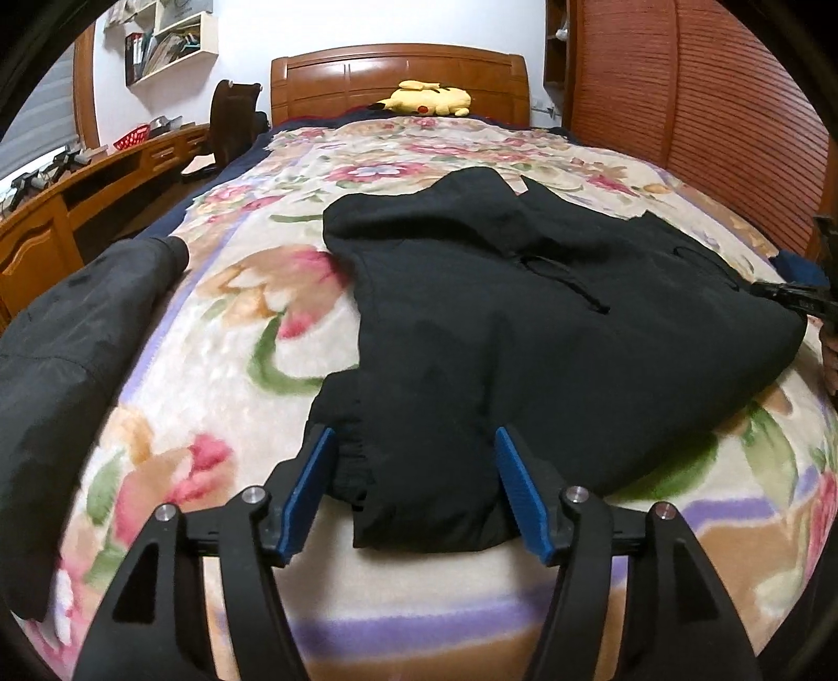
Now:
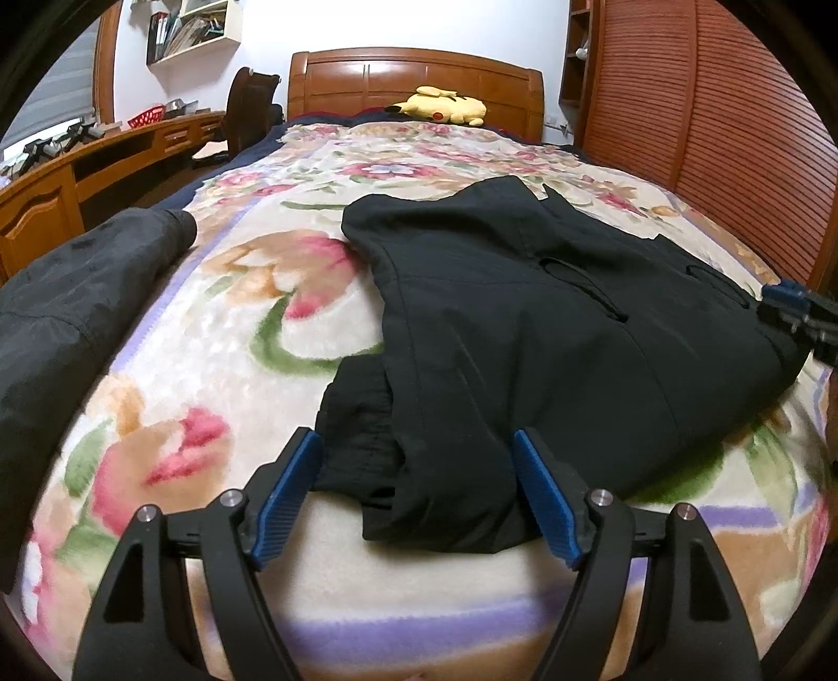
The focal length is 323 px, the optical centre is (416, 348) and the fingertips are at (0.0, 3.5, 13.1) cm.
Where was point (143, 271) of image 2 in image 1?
[141, 302]
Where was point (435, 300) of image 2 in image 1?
[410, 309]
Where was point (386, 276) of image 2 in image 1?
[364, 289]
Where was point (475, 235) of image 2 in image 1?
[455, 237]
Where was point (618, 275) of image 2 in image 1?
[600, 265]
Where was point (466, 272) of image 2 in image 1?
[443, 280]
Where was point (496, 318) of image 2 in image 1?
[473, 321]
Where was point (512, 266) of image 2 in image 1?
[492, 266]
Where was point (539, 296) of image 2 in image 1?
[517, 295]
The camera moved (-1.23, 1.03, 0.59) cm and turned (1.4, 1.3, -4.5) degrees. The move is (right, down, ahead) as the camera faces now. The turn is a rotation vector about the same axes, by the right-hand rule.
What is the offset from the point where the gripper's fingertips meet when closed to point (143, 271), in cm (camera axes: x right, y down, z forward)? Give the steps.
Same point in image 1: (141, 302)
Lens distortion: too large to triangulate
Depth by eye ~ 18.7 cm
Right of the camera ~ -22.2 cm
Down from the camera ~ -6.2 cm
Offset = (right, down, depth) - fingertips = (-22.2, -6.2, 18.7) - (0.0, 3.5, 13.1) = (-22.2, -9.7, 5.6) cm
Is that point where the fingertips would close? no
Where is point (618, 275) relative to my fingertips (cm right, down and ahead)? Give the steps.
Same point in image 1: (600, 265)
Lens distortion: too large to triangulate
Depth by eye ~ 20.4 cm
Right of the camera ~ 15.2 cm
Down from the camera ~ -5.4 cm
Offset = (right, down, depth) - fingertips = (15.2, -5.4, 20.4) - (0.0, 3.5, 13.1) = (15.2, -8.9, 7.3) cm
Is that point where the fingertips would close? no
